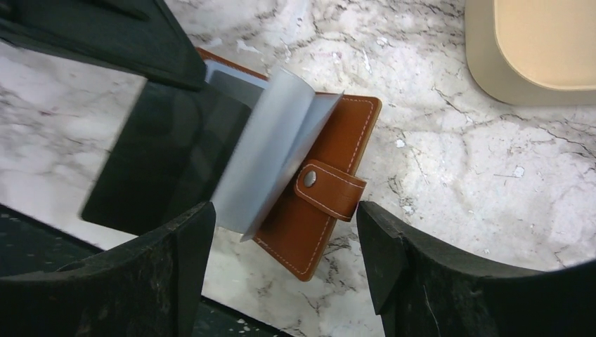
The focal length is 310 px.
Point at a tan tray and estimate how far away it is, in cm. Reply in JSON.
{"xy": [530, 36], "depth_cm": 20.7}
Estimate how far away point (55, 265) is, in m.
0.220
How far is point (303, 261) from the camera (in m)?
0.156
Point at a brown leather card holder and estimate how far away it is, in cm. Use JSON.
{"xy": [317, 201], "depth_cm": 15.2}
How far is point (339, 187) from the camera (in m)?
0.146
